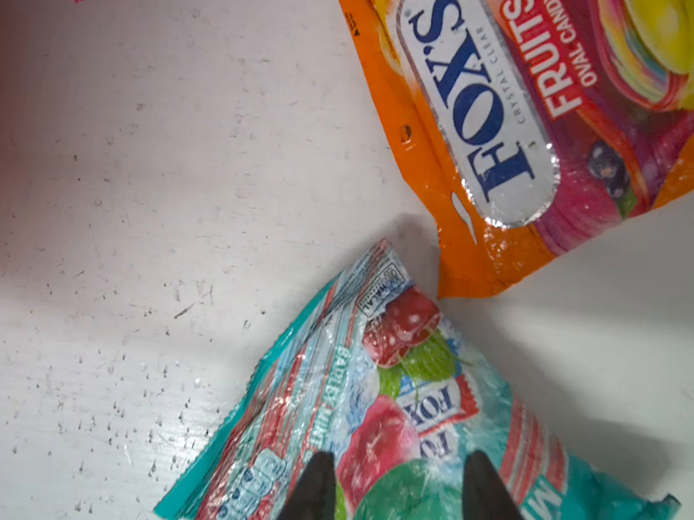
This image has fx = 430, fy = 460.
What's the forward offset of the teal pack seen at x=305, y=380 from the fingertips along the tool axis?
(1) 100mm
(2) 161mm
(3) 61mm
(3)
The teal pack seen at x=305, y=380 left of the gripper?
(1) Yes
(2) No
(1)
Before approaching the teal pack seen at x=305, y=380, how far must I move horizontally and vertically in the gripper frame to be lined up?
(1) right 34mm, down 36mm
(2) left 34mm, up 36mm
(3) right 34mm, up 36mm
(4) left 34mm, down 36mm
(4)
